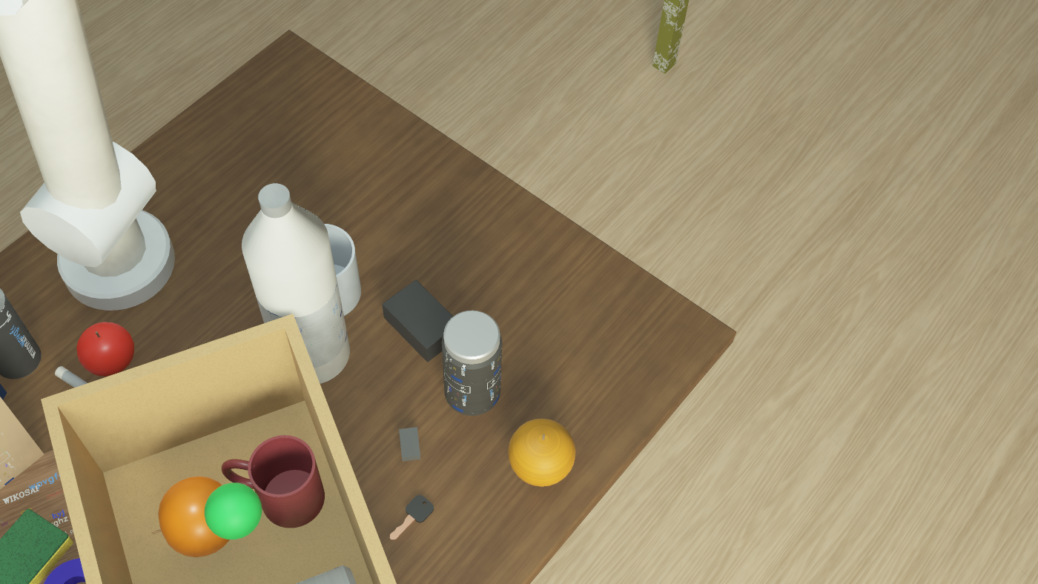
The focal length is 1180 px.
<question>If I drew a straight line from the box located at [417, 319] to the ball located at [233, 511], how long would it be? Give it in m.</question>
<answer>0.33m</answer>
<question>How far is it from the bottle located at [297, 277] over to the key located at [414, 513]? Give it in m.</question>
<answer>0.30m</answer>
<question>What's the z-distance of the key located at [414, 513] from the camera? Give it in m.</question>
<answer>1.29m</answer>
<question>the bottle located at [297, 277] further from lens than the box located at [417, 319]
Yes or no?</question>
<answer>No</answer>
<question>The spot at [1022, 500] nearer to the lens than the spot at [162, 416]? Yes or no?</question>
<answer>No</answer>
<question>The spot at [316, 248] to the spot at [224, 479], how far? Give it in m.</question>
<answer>0.31m</answer>
